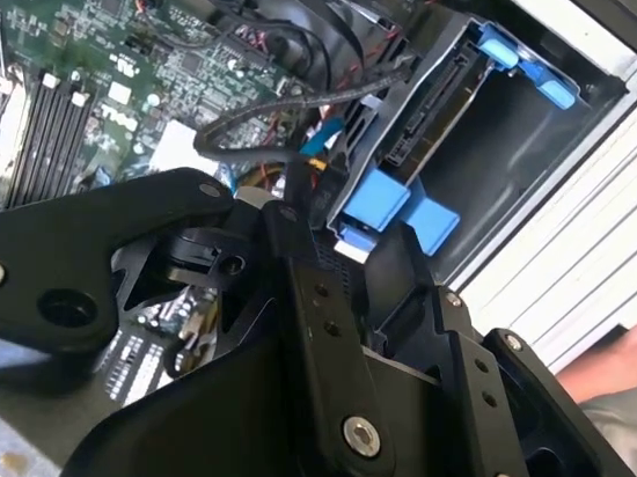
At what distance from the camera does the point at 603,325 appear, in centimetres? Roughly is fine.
Approx. 46 centimetres
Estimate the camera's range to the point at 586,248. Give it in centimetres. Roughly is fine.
Approx. 41 centimetres
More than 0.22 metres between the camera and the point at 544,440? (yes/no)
No
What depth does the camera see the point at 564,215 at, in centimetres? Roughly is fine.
Approx. 39 centimetres
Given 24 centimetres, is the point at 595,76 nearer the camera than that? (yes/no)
Yes
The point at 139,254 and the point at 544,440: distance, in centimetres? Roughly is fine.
Approx. 9 centimetres
